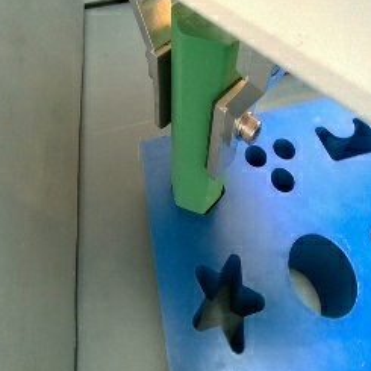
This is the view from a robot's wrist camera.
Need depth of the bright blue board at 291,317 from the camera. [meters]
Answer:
Roughly 0.147 meters
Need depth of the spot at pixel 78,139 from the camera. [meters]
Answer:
Roughly 0.269 meters
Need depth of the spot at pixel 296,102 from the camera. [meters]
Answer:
Roughly 0.310 meters
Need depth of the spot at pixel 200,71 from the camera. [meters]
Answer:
Roughly 0.114 meters
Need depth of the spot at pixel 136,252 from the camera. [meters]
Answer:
Roughly 0.218 meters
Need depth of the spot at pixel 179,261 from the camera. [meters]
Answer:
Roughly 0.163 meters
